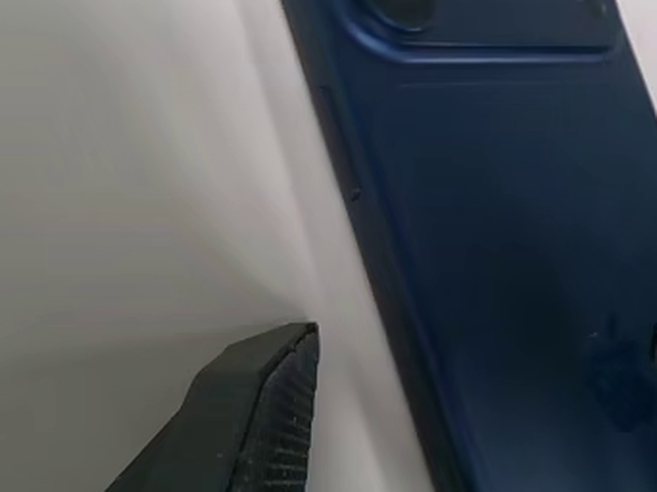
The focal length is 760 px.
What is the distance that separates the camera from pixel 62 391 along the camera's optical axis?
92mm

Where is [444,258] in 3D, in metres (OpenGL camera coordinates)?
(0.017, -0.002, -0.111)

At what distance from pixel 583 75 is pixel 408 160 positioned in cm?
5.0

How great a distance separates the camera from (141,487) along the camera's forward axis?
0.07 m

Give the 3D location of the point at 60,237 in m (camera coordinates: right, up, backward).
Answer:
(-0.033, 0.001, -0.098)

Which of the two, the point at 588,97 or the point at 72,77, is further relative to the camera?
the point at 588,97

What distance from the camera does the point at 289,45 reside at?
12.3 centimetres

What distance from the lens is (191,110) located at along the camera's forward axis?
112 mm

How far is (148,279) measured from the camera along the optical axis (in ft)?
0.33

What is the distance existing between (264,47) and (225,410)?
0.217ft

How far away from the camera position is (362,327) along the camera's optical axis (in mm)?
113

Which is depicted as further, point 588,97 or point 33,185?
point 588,97

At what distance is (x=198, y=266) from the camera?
0.10 metres

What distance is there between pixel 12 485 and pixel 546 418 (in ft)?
0.24

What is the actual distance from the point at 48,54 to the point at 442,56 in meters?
0.06

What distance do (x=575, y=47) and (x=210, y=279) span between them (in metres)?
0.08

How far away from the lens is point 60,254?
97 mm

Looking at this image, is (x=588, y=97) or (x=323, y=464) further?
(x=588, y=97)

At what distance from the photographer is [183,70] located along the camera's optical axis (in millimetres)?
113

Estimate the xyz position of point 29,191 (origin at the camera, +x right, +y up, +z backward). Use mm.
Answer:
(-37, 7, -98)
